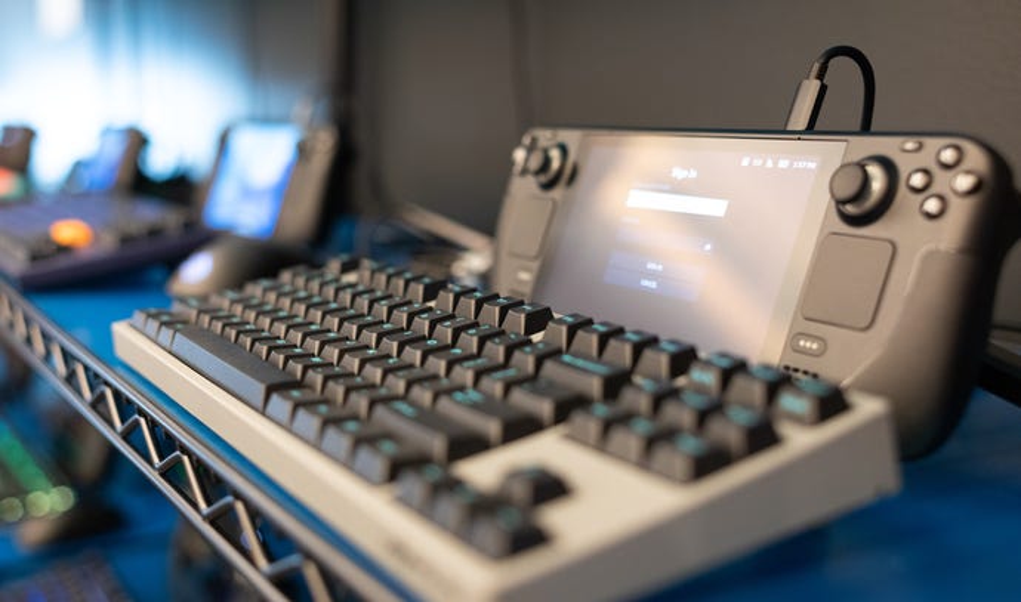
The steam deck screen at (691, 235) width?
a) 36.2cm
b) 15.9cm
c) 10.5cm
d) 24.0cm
b)

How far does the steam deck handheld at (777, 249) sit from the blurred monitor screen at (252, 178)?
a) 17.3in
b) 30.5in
b)

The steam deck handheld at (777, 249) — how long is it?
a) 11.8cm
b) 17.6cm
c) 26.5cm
c)

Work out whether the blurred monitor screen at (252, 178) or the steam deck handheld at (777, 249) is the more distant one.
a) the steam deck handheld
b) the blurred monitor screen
b)

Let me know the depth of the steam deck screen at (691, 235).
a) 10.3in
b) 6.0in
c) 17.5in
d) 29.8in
d)

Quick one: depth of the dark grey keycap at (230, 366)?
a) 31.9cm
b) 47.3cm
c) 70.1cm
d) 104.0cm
c)

